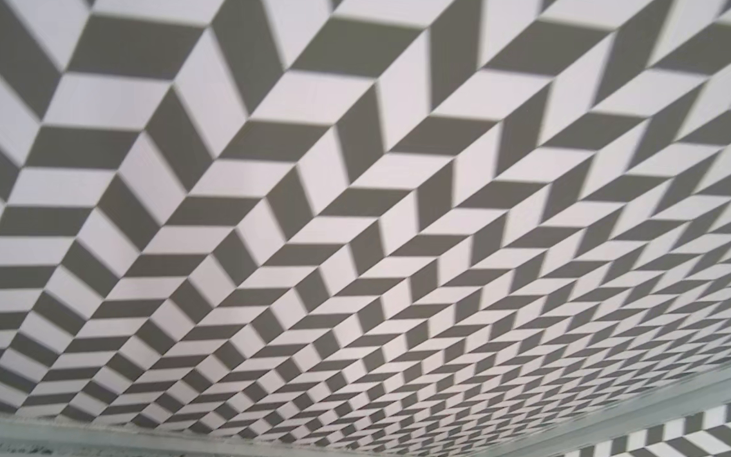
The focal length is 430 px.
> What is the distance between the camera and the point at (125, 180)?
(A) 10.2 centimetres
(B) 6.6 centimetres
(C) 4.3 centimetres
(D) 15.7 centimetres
D
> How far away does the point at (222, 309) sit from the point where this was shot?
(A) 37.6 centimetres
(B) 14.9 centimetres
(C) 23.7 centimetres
C
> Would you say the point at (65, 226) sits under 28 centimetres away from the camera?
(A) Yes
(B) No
A
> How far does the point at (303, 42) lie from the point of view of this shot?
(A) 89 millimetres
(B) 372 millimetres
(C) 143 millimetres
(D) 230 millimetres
C
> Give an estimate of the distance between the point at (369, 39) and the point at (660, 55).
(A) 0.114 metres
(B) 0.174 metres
A
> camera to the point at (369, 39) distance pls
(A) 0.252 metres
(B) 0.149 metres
B
